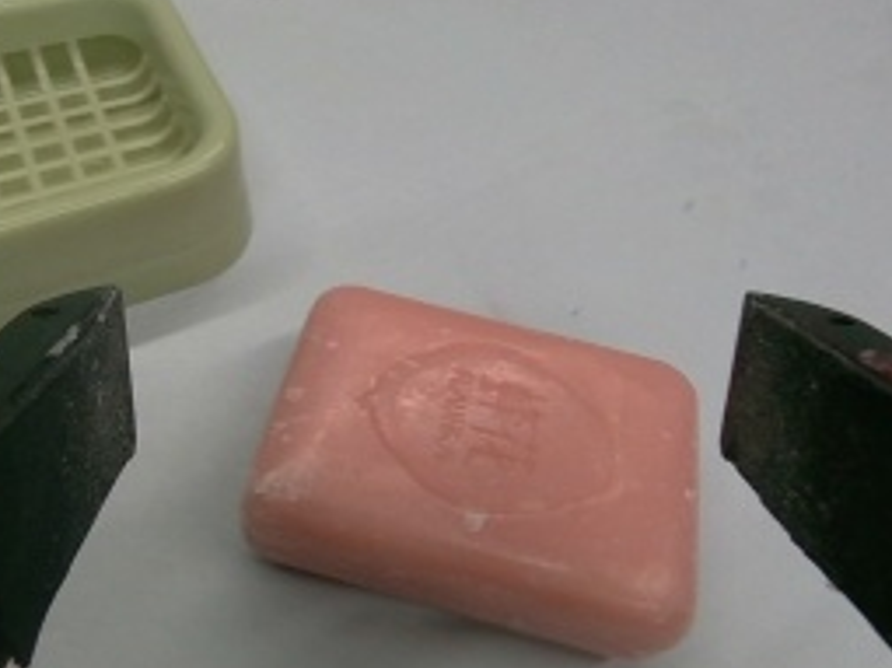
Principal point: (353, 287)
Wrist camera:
If the camera's axes are x right, y up, z backward, what are the coordinates of the pink soap bar relative to the camera, in centimetres? [2.0, -3.2, -12.6]
